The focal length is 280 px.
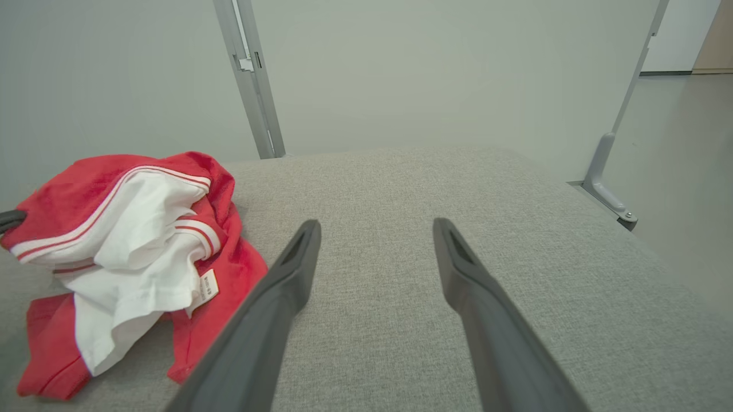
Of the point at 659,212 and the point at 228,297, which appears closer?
the point at 228,297

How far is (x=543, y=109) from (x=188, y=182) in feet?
2.86

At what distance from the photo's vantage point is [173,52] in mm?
631

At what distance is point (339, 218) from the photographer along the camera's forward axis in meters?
0.30

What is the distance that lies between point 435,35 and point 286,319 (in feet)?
2.47

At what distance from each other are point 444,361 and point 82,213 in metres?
0.30

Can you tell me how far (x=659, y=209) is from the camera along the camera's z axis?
0.91 m

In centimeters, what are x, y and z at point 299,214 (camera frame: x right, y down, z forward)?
(-7.2, 1.1, 31.3)

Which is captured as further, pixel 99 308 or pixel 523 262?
pixel 523 262

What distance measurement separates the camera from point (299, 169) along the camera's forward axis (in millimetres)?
421

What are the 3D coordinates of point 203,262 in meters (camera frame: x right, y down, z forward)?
(-0.132, 0.047, 0.229)

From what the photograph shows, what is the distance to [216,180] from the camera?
277mm

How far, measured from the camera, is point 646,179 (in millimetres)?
1025

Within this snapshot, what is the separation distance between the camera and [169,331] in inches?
8.02

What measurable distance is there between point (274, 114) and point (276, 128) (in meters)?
0.04

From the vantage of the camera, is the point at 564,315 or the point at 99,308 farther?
the point at 564,315

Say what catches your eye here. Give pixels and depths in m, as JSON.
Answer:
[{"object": "garment", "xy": [131, 239], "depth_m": 0.184}]

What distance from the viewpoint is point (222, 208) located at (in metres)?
0.27
